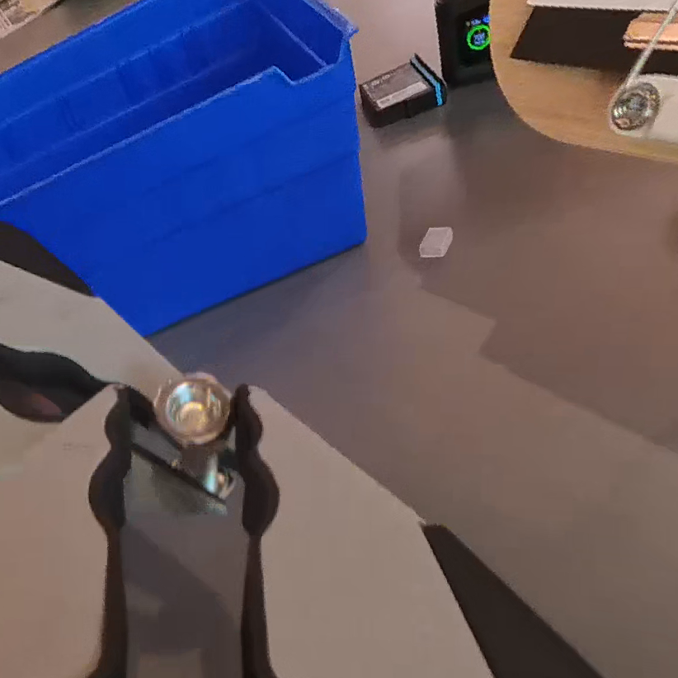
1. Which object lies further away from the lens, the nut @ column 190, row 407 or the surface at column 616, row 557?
surface at column 616, row 557
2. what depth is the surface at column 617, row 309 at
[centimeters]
29.7
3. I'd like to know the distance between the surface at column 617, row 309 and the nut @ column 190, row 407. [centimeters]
20.9
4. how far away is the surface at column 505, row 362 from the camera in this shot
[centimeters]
28.7
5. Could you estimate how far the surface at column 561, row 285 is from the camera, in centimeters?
31.4
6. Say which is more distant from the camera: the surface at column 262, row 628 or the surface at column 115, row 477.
surface at column 115, row 477
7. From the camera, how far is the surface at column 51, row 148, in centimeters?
46.4
